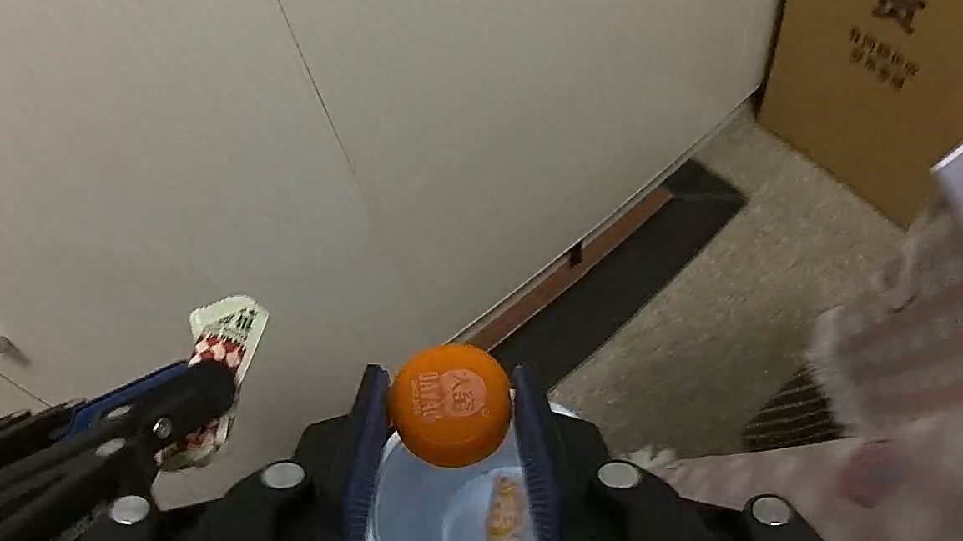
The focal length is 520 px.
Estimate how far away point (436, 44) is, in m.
0.420
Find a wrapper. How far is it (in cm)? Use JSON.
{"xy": [228, 333], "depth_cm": 17.0}
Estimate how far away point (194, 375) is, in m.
0.140
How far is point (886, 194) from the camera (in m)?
0.767
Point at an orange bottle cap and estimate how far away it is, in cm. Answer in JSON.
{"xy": [449, 408], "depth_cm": 11.6}
